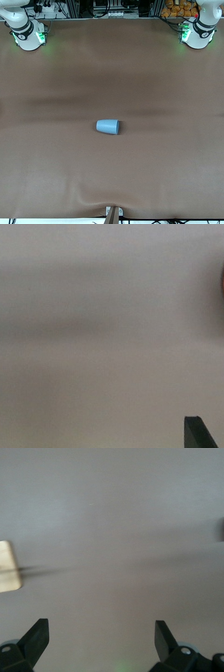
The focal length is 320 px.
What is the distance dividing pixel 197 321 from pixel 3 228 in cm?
39.0

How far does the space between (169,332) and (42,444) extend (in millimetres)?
365

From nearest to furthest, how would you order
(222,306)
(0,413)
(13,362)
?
(222,306) → (13,362) → (0,413)

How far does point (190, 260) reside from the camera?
0.56 m

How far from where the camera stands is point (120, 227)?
1.788 feet

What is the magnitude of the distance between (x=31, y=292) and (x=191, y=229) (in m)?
0.31

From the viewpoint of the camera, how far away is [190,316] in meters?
0.60

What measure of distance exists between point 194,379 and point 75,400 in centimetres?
24.2

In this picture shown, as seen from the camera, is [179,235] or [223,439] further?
[223,439]

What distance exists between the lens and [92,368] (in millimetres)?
644

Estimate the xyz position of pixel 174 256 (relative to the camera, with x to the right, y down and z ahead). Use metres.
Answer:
(0.110, -0.140, 0.558)

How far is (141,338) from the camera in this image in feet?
2.02

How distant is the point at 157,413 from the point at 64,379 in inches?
7.92

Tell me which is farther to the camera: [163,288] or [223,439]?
[223,439]

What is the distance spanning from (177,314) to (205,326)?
0.188 feet

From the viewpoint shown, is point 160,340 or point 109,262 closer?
point 109,262

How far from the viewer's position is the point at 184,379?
642 mm

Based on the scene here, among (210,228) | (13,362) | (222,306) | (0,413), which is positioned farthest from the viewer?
(0,413)

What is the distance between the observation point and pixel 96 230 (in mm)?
549

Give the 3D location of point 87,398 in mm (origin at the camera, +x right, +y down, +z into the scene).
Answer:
(-49, 125, 669)

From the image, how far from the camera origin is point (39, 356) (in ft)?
2.10

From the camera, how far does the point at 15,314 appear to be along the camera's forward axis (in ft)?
2.01

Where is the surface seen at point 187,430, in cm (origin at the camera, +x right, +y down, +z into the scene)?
(3.5, 4.3, 15.2)
